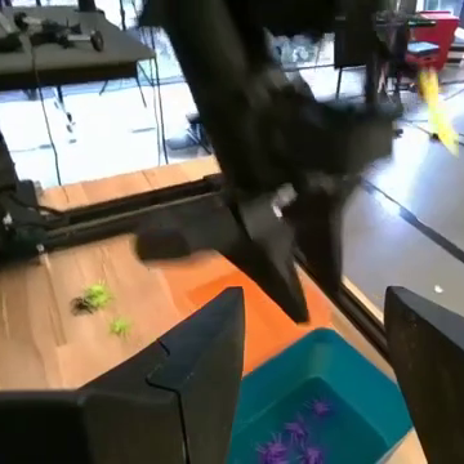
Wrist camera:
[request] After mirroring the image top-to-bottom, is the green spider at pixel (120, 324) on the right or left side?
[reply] left
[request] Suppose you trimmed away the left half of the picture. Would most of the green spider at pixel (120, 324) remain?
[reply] no
